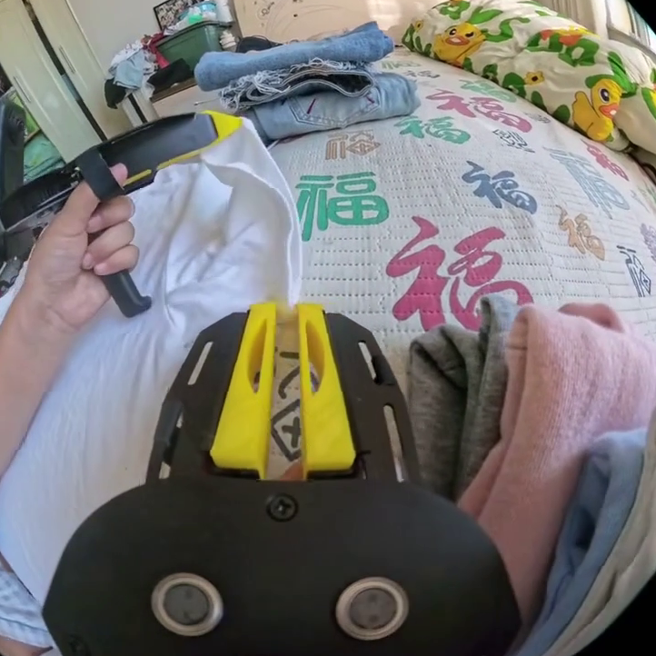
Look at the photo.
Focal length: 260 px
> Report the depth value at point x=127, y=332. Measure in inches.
8.1 in
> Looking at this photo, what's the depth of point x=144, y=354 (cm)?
19.7 cm
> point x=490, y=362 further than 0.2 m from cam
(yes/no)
no
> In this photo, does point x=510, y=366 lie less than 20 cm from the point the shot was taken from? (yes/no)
yes
